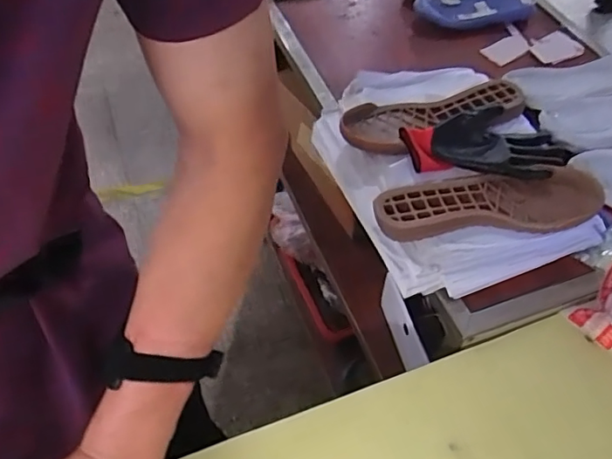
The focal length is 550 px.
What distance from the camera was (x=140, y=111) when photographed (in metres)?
0.528

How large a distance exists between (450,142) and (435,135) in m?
0.022

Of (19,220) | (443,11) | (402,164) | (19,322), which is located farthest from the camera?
(443,11)

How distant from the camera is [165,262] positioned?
1.253ft

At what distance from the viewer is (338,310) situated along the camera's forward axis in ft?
3.982

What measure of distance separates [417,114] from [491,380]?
0.388m

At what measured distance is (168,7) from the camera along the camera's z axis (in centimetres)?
26.6

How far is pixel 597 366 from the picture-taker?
1.888 ft

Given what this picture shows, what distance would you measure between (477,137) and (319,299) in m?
0.616

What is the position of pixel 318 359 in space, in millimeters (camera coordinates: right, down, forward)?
(29, 300, 1281)

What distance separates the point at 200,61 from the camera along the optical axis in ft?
0.976

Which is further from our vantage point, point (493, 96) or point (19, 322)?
point (493, 96)

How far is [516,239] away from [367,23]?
25.05 inches

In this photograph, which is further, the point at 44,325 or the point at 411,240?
the point at 411,240

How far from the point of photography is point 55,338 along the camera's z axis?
403 millimetres

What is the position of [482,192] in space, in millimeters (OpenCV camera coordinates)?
(217, -46, 668)

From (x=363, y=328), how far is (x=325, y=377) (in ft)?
1.134

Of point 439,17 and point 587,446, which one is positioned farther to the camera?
point 439,17

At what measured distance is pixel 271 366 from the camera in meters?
1.319

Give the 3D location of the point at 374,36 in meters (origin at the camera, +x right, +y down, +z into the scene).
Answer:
(0.139, -0.388, 1.103)

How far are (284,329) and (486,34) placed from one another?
791mm

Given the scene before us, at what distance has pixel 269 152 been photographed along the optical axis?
14.58 inches

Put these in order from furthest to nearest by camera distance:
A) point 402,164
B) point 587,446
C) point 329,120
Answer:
point 329,120 → point 402,164 → point 587,446
